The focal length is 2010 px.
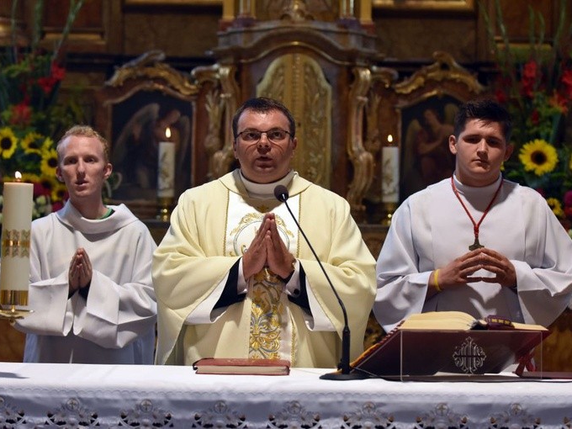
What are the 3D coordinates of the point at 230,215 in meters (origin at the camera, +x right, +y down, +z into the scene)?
(-0.23, 0.01, 8.38)

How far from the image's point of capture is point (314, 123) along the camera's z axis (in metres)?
13.6

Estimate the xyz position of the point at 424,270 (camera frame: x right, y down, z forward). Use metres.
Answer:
(0.60, 0.24, 8.71)

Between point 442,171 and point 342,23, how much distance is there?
137 centimetres

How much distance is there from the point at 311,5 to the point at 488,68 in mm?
1752

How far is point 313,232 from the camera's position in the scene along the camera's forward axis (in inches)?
325

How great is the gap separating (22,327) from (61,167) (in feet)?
2.84

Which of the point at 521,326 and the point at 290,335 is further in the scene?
the point at 290,335

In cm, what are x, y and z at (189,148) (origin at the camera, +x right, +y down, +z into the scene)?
(-69, -47, 1431)

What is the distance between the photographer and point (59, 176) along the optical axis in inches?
352

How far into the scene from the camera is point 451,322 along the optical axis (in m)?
6.58

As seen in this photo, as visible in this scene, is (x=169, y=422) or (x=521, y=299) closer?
(x=169, y=422)

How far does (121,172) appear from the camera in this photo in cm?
1430

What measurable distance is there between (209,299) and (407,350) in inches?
58.6

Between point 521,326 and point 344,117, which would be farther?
point 344,117

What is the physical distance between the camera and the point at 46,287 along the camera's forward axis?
27.7 ft

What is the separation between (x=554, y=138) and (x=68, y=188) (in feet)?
17.6

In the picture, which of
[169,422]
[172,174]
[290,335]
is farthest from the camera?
[172,174]

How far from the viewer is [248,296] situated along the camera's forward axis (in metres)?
7.95

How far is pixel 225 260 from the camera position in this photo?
7.81 meters

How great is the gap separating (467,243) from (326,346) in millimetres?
1022

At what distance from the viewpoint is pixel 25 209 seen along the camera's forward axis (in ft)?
21.1

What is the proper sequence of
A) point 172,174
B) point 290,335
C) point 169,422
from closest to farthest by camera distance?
point 169,422, point 290,335, point 172,174
